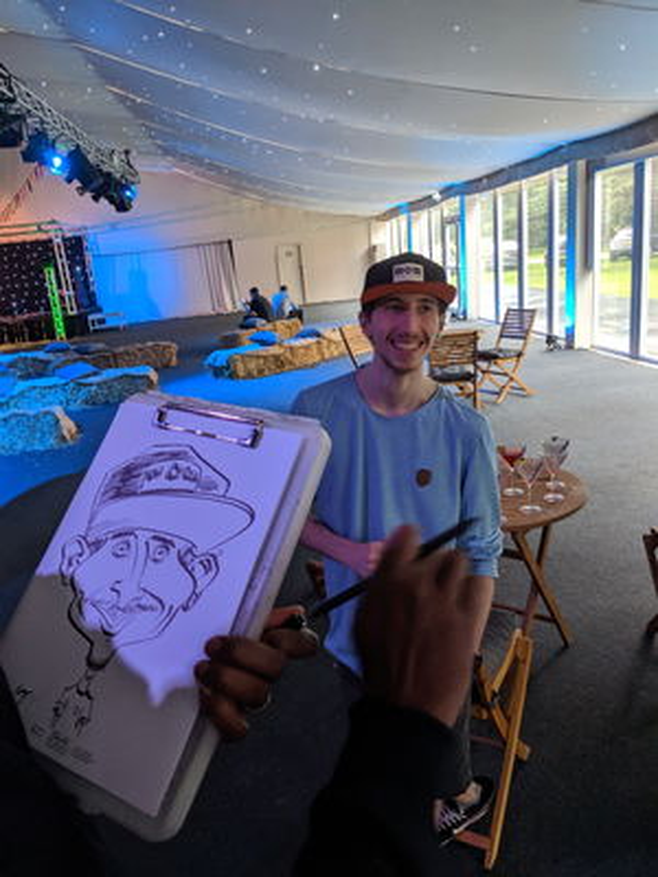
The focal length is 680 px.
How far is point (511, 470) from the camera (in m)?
2.653
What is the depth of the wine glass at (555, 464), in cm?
275.7
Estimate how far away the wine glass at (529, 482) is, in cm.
253.1
